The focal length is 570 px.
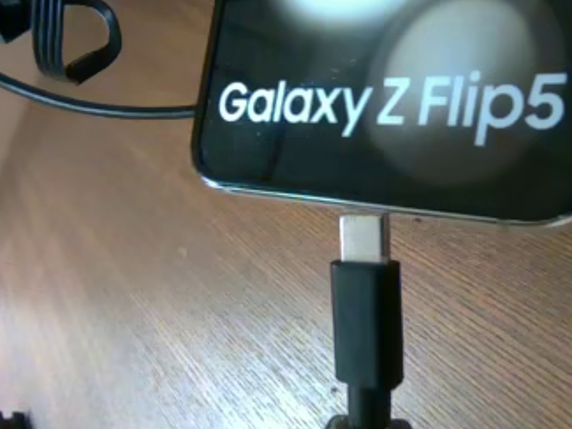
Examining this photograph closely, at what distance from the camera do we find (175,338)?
323 mm

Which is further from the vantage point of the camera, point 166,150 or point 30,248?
point 30,248

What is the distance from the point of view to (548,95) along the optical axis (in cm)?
6.9

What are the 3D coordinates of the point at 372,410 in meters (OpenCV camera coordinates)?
(0.013, 0.030, 0.084)

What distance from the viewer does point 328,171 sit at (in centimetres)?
8.6

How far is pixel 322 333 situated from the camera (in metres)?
0.235

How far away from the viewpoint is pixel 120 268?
1.322 ft

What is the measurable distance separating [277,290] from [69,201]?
0.313 meters

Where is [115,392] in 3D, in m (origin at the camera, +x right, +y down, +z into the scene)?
(-0.101, 0.108, 0.359)

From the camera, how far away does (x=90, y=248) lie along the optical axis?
1.488 ft

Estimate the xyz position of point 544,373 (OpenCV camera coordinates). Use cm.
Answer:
(7.6, 4.7, 15.8)

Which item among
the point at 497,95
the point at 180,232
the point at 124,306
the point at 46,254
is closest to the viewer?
the point at 497,95

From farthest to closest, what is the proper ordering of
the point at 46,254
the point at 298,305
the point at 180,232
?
1. the point at 46,254
2. the point at 180,232
3. the point at 298,305

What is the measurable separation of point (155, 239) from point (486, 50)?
12.70 inches

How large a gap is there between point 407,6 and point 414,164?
2.3 centimetres

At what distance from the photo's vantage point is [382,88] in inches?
3.24

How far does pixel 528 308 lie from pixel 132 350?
0.841 ft

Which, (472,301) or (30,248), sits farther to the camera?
(30,248)

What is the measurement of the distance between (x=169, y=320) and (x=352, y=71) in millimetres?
271

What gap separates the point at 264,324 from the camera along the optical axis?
26.6 cm

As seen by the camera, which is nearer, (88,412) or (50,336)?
(88,412)

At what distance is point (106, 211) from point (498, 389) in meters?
0.349

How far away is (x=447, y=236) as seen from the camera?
0.658 feet
